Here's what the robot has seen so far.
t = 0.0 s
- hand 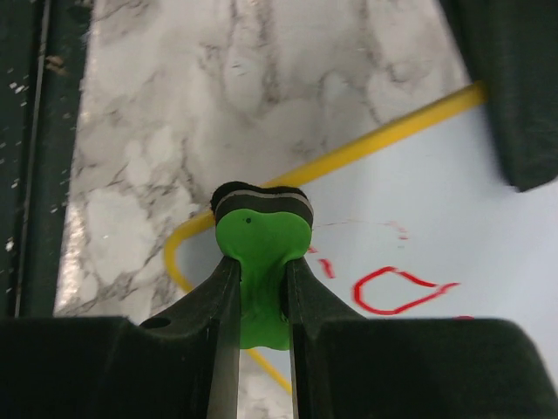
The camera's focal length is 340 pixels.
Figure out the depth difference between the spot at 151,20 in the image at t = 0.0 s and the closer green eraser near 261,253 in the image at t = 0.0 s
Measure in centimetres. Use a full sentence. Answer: Compared with the green eraser near 261,253 in the image at t = 0.0 s, the spot at 151,20 in the image at t = 0.0 s is farther from the lens by 8.1 centimeters.
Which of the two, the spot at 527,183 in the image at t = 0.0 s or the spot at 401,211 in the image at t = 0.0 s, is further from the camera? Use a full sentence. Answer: Comparing how far the spot at 527,183 in the image at t = 0.0 s and the spot at 401,211 in the image at t = 0.0 s are from the camera, the farther is the spot at 401,211 in the image at t = 0.0 s.
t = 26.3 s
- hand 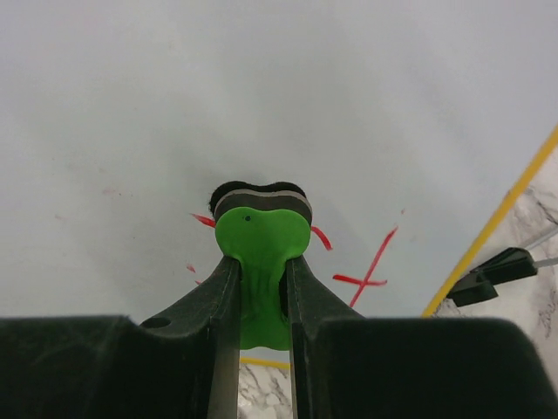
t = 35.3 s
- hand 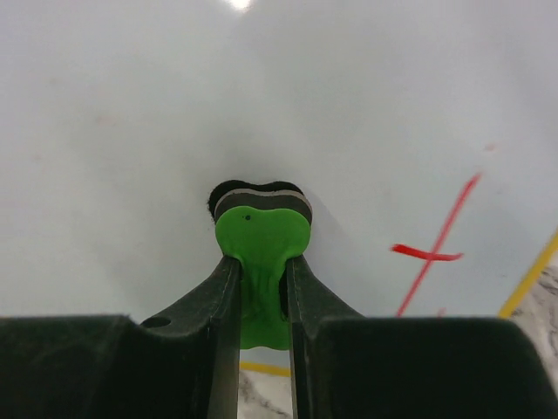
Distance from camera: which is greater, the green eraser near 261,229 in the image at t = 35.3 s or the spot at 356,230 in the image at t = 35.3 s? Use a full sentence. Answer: Between the green eraser near 261,229 in the image at t = 35.3 s and the spot at 356,230 in the image at t = 35.3 s, the object deeper in the scene is the spot at 356,230 in the image at t = 35.3 s.
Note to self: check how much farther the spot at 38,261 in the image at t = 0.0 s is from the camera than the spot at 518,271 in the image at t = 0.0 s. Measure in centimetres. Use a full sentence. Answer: Behind the spot at 518,271 in the image at t = 0.0 s, at a greater camera distance, sits the spot at 38,261 in the image at t = 0.0 s, by 4.7 centimeters.
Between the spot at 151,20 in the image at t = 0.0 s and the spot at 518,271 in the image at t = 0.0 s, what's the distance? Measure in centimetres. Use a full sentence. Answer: As the crow flies, the spot at 151,20 in the image at t = 0.0 s to the spot at 518,271 in the image at t = 0.0 s is 23.7 centimeters.
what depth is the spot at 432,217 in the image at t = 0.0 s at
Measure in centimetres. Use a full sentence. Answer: The distance from the camera to the spot at 432,217 in the image at t = 0.0 s is 13.5 centimeters.
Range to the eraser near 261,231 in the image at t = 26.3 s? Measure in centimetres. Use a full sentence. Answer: From the lens, the eraser near 261,231 in the image at t = 26.3 s is about 12.1 centimeters away.
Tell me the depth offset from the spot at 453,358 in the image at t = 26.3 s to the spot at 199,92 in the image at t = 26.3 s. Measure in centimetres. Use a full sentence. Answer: Taking the spot at 453,358 in the image at t = 26.3 s as the reference, the spot at 199,92 in the image at t = 26.3 s is farther away by 25.8 centimeters.
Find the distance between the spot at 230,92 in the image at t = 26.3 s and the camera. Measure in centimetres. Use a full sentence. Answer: The z-distance from the camera to the spot at 230,92 in the image at t = 26.3 s is 29.2 centimeters.
